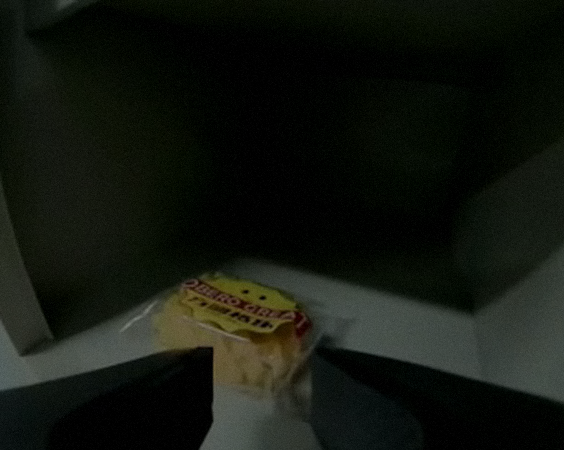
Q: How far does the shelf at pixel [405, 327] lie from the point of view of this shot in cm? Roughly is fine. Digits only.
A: 19
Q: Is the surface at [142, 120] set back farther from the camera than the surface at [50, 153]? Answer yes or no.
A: Yes
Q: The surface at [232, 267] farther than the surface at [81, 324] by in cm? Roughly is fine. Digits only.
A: 9
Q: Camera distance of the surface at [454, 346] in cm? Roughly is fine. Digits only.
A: 18
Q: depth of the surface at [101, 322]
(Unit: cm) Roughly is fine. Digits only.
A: 16
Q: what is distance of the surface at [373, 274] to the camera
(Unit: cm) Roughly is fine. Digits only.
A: 26
